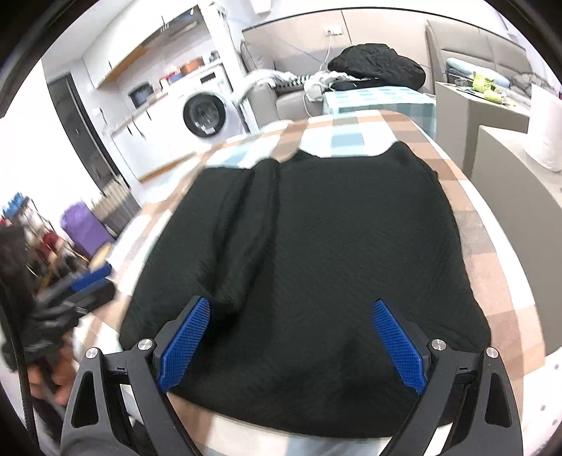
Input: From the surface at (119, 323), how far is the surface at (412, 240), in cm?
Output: Roughly 38.3 cm in a straight line.
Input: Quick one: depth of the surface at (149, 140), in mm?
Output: About 1932 mm from the camera.
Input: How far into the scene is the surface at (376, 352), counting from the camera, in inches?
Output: 4.9 in or so.
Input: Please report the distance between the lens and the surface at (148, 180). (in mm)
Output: 2357 mm.
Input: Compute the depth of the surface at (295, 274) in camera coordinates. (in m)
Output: The camera is 0.191 m from the surface at (295, 274).
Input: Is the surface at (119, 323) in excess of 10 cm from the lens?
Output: yes
